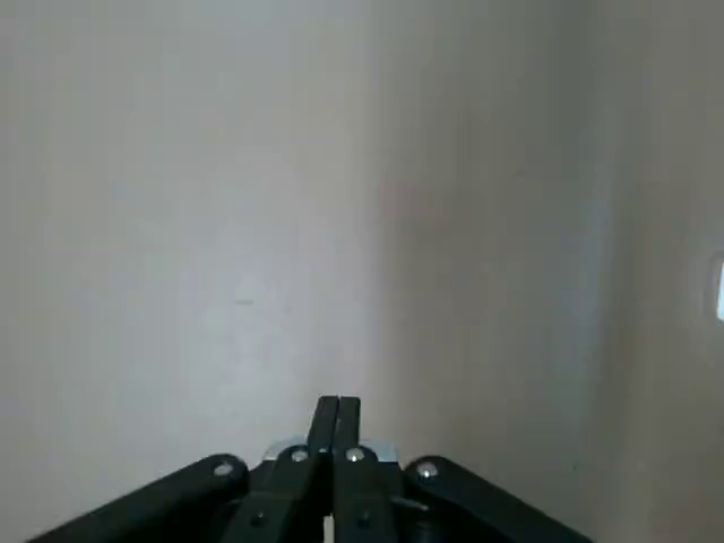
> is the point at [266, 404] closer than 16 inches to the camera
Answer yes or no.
No.
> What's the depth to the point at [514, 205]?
21.1 inches, roughly.
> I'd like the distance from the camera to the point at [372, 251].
The point at [372, 251] sits about 21.0 inches away.
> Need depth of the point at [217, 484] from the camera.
It's 3.9 inches away.
